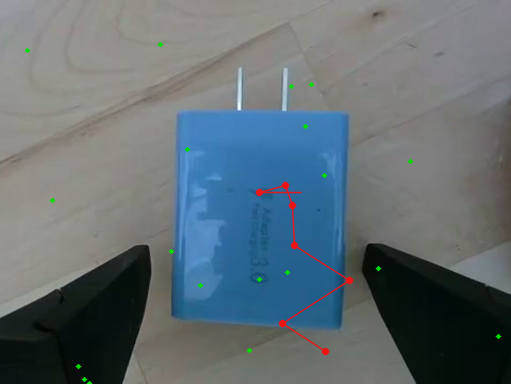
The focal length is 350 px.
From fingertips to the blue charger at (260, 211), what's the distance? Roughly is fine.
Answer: 3 cm
